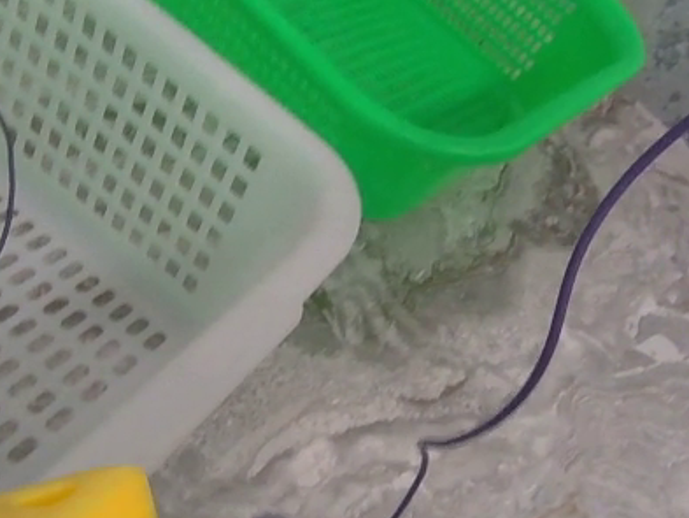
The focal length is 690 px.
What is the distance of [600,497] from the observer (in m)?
0.328

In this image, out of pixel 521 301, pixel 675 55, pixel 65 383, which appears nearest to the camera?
pixel 65 383

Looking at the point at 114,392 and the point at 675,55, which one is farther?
the point at 675,55

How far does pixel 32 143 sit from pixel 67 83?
0.127ft

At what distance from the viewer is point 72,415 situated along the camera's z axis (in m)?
0.271

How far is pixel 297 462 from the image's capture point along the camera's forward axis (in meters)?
0.293

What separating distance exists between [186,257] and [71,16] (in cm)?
10.4

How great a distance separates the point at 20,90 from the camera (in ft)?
0.993

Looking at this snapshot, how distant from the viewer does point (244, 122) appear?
0.835 ft

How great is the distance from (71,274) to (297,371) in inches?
4.13

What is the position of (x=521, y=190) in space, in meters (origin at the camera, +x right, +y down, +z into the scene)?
(0.118, -0.045, 0.448)

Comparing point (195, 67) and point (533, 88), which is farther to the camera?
point (533, 88)

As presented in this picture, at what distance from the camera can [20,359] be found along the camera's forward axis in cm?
27.7

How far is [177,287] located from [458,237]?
6.74 inches

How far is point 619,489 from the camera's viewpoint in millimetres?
334

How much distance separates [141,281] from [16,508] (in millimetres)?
234

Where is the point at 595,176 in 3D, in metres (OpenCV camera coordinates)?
(0.183, -0.060, 0.486)

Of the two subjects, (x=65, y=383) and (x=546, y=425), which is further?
(x=546, y=425)

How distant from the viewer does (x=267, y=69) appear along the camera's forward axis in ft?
1.110

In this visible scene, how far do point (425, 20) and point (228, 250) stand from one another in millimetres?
312

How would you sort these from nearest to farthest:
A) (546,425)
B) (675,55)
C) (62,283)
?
(62,283) < (546,425) < (675,55)

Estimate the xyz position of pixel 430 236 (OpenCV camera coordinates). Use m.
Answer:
(0.050, -0.013, 0.396)

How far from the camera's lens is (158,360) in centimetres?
29.5
